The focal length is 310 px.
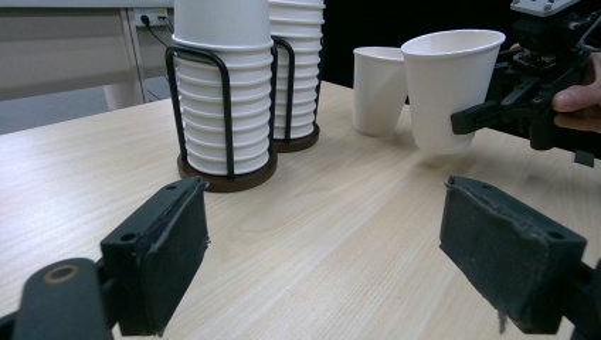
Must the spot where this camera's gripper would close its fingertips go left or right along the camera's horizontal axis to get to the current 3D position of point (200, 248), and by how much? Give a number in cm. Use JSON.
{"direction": "left", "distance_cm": 4.1}

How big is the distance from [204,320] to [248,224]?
0.090 m

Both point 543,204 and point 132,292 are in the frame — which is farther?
point 543,204

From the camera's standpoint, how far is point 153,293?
0.227 feet

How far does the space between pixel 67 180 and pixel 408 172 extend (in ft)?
1.176

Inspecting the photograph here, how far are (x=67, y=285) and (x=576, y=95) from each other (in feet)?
1.204

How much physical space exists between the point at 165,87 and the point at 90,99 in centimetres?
42.0

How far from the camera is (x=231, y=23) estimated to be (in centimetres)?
23.6

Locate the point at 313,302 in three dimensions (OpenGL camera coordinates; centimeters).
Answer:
(0.9, -8.8, -20.4)

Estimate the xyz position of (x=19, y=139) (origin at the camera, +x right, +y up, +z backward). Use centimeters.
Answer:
(-33.1, 3.6, -35.9)

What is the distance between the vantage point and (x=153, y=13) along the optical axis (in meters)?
1.404

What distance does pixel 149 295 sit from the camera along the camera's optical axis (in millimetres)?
68

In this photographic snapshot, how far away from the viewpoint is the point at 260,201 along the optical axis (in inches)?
11.44

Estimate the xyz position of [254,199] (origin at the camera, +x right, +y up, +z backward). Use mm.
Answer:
(-44, -27, -294)

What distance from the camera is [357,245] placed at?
9.85 inches

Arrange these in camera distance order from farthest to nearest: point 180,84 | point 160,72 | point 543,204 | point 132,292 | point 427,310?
point 160,72, point 543,204, point 180,84, point 427,310, point 132,292

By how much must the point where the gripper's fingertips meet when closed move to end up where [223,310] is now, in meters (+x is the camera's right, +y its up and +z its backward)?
(-0.058, -0.082, -0.080)

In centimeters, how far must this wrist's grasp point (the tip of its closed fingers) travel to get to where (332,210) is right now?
17.7

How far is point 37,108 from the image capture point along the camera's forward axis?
1505 mm

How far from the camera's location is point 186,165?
310 millimetres

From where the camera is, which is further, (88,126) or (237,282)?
(88,126)

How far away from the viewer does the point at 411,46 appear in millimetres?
327

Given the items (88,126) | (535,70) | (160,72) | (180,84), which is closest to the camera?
(180,84)

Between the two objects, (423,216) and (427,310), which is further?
(423,216)

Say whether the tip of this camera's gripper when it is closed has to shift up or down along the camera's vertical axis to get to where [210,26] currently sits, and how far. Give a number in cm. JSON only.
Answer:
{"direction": "up", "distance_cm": 11.8}

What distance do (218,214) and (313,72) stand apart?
19.3cm

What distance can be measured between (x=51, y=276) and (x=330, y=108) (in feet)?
1.583
